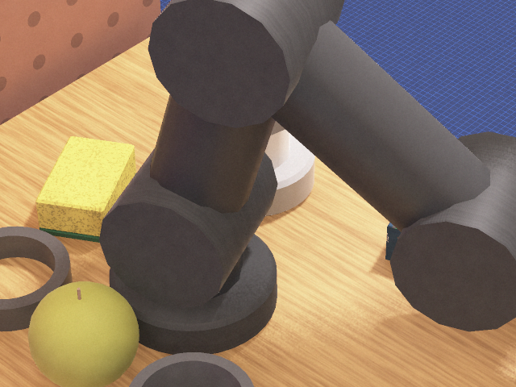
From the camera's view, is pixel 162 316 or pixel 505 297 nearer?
pixel 505 297

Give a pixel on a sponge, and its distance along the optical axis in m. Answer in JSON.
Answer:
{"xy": [84, 187], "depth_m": 1.339}

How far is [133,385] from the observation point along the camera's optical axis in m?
1.149

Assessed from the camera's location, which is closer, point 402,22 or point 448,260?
point 448,260

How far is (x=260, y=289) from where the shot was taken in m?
1.245

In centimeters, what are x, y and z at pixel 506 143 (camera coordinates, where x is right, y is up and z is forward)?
(18.4, 3.7, 117.7)

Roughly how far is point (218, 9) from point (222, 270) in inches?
9.01

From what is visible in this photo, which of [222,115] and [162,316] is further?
[162,316]

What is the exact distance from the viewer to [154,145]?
4.735 ft

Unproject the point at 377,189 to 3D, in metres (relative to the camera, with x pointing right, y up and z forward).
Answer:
(0.084, 0.003, 1.120)

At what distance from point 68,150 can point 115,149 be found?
0.040m

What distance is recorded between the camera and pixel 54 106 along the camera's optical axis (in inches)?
58.70

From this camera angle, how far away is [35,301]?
4.108ft

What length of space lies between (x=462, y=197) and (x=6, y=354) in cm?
38.0

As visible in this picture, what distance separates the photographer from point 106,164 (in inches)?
53.65

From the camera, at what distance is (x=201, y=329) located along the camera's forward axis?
1.216 m

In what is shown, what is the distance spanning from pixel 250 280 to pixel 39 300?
0.167 metres

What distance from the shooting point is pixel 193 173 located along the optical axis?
1.146 metres
